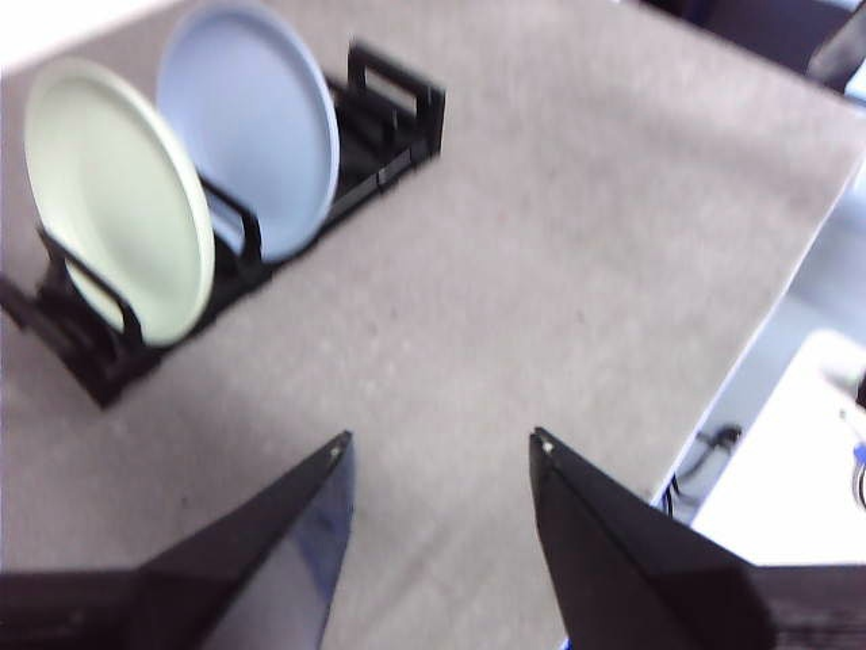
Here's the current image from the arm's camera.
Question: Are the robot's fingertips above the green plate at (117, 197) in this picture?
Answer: No.

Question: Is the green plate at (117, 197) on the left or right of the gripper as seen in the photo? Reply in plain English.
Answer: Easy: left.

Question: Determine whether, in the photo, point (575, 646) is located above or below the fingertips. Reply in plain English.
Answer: In the photo, point (575, 646) is below the fingertips.

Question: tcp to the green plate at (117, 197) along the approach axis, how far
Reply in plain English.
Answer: Something like 352 millimetres.

